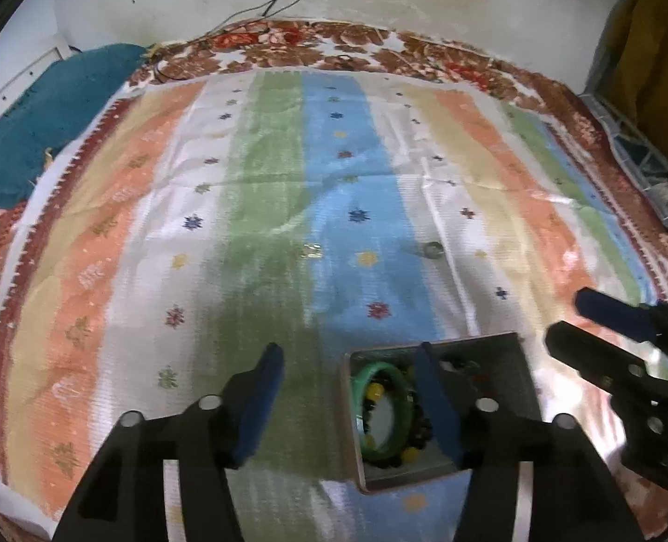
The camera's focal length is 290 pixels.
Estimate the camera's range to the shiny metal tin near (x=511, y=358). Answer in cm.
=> Along the camera's viewing axis, the shiny metal tin near (x=511, y=358) is 18.6 cm out.
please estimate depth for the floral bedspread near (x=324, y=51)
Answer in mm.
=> Seen from the camera, the floral bedspread near (x=324, y=51) lies at a depth of 603 mm.
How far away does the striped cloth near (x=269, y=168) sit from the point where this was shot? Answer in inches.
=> The striped cloth near (x=269, y=168) appears at a camera distance of 13.7 in.
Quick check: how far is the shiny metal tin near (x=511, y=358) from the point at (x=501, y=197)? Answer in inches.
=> The segment joining the shiny metal tin near (x=511, y=358) and the point at (x=501, y=197) has a length of 10.8 in.
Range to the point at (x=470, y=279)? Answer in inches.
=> The point at (x=470, y=279) appears at a camera distance of 11.1 in.
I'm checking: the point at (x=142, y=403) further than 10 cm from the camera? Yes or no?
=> yes
